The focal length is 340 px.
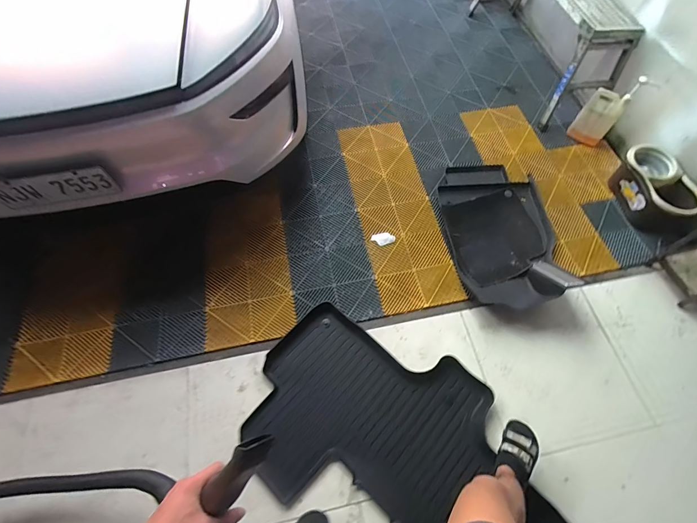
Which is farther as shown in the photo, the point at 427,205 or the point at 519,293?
the point at 427,205

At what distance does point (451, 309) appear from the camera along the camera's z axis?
4.940 ft

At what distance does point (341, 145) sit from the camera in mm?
1930

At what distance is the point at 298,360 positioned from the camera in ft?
4.607

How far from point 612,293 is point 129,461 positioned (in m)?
2.106

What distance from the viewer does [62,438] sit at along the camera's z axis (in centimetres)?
125.5

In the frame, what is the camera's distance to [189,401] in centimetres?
131.7

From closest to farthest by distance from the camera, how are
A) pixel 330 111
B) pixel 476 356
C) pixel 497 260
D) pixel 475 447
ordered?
pixel 475 447
pixel 476 356
pixel 497 260
pixel 330 111

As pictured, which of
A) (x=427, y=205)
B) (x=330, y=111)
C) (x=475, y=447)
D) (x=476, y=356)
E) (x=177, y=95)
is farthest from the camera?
(x=330, y=111)

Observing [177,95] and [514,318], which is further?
[514,318]

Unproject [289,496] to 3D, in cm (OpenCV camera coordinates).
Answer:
(-20.7, 82.8, 119.7)

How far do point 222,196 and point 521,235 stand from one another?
1.434 metres

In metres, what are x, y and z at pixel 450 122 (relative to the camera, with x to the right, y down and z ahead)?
(0.610, -0.833, 1.992)

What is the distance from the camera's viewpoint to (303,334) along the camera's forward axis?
1444 mm

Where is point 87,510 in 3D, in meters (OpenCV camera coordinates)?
(-0.927, 0.884, 1.211)

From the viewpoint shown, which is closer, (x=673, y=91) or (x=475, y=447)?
(x=475, y=447)

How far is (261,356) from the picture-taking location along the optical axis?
139.7 cm

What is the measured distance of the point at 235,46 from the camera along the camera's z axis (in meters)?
1.154

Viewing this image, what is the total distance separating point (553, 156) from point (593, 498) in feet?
5.284

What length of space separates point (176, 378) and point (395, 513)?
96.1cm

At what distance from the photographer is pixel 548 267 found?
5.078ft

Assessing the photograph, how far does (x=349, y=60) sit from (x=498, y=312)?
1.857 m

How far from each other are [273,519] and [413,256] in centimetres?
117.5
